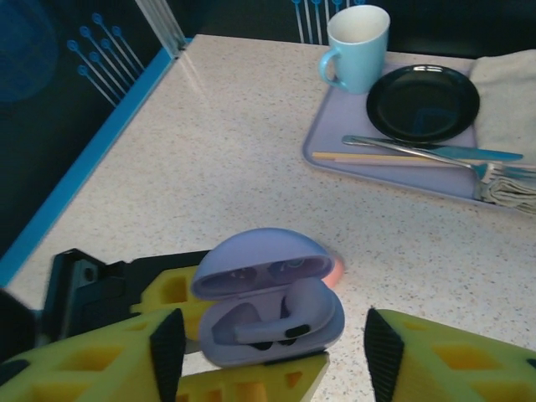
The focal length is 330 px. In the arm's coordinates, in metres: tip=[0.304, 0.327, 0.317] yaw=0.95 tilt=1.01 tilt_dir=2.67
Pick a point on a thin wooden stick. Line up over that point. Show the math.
Thin wooden stick: at (368, 157)
Spot straight below the gripper: (280, 331)
Error right in the image ≈ 0.072 m
Error up in the image ≈ 0.271 m
Image right, in the arm's axes = (cos(yaw), sin(yaw)) = (cos(0.95), sin(0.95)) = (0.582, 0.813)
Image up, in the arm's axes = (-sin(yaw), cos(yaw)) = (-0.813, 0.582)
Move = error right × image right + error up × image up = 0.072 × (0.582, 0.813) + 0.271 × (-0.813, 0.582) = (-0.178, 0.216) m
Goal = tip + move = (0.304, 0.327) + (-0.178, 0.216) = (0.126, 0.543) m
Length of the move = √((-0.178)² + 0.216²) = 0.280 m
Lined up to begin with (within 0.02 m)? 0.280 ≥ 0.02, so no
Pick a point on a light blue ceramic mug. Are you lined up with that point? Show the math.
Light blue ceramic mug: at (356, 46)
Spot straight below the gripper: (280, 331)
Error right in the image ≈ 0.071 m
Error up in the image ≈ 0.387 m
Image right, in the arm's axes = (cos(yaw), sin(yaw)) = (cos(0.95), sin(0.95)) = (0.582, 0.813)
Image up, in the arm's axes = (-sin(yaw), cos(yaw)) = (-0.813, 0.582)
Move = error right × image right + error up × image up = 0.071 × (0.582, 0.813) + 0.387 × (-0.813, 0.582) = (-0.273, 0.283) m
Goal = tip + move = (0.304, 0.327) + (-0.273, 0.283) = (0.031, 0.610) m
Length of the move = √((-0.273)² + 0.283²) = 0.393 m
Lined up (within 0.02 m)? 0.393 ≥ 0.02, so no
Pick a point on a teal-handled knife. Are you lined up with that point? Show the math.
Teal-handled knife: at (469, 152)
Spot straight below the gripper: (280, 331)
Error right in the image ≈ 0.195 m
Error up in the image ≈ 0.252 m
Image right, in the arm's axes = (cos(yaw), sin(yaw)) = (cos(0.95), sin(0.95)) = (0.582, 0.813)
Image up, in the arm's axes = (-sin(yaw), cos(yaw)) = (-0.813, 0.582)
Move = error right × image right + error up × image up = 0.195 × (0.582, 0.813) + 0.252 × (-0.813, 0.582) = (-0.091, 0.305) m
Goal = tip + move = (0.304, 0.327) + (-0.091, 0.305) = (0.213, 0.632) m
Length of the move = √((-0.091)² + 0.305²) = 0.318 m
Lined up (within 0.02 m)? 0.318 ≥ 0.02, so no
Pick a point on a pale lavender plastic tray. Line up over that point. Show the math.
Pale lavender plastic tray: at (402, 173)
Spot straight below the gripper: (280, 331)
Error right in the image ≈ 0.111 m
Error up in the image ≈ 0.243 m
Image right, in the arm's axes = (cos(yaw), sin(yaw)) = (cos(0.95), sin(0.95)) = (0.582, 0.813)
Image up, in the arm's axes = (-sin(yaw), cos(yaw)) = (-0.813, 0.582)
Move = error right × image right + error up × image up = 0.111 × (0.582, 0.813) + 0.243 × (-0.813, 0.582) = (-0.133, 0.232) m
Goal = tip + move = (0.304, 0.327) + (-0.133, 0.232) = (0.171, 0.559) m
Length of the move = √((-0.133)² + 0.232²) = 0.267 m
Lined up to begin with (within 0.02 m)? 0.267 ≥ 0.02, so no
